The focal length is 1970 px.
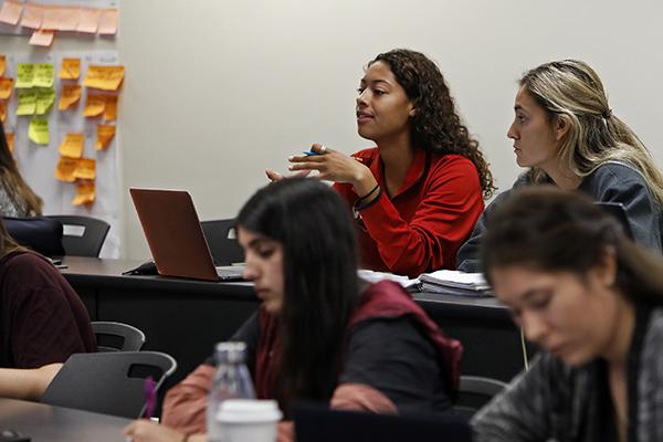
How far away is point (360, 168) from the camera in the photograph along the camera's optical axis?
593 centimetres

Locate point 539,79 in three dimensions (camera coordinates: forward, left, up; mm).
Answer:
(5689, -602, 410)

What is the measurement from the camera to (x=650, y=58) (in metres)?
6.77

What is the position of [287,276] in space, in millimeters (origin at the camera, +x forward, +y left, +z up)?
(3134, 69, -89)

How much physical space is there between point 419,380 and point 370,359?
9 centimetres

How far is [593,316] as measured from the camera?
2.45m

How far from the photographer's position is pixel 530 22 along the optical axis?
7153mm

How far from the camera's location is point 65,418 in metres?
3.56

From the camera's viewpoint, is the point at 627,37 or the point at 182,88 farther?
the point at 182,88

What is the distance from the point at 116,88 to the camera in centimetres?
905

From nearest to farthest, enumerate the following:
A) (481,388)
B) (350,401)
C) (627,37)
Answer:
(350,401)
(481,388)
(627,37)

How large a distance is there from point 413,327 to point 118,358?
3.32 ft

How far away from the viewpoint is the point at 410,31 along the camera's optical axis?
25.3 ft

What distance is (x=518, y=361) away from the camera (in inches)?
192

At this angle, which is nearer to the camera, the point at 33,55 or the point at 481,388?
the point at 481,388

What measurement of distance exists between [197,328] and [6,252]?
158cm

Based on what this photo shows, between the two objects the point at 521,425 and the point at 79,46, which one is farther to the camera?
the point at 79,46

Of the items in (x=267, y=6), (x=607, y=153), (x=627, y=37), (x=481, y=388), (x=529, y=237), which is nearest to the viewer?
(x=529, y=237)

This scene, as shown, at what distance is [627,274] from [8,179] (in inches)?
173

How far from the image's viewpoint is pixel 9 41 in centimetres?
965

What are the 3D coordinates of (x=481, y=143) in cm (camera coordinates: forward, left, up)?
(745, -57, 29)

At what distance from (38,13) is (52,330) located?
5.34 metres

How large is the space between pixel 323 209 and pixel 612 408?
0.66 m
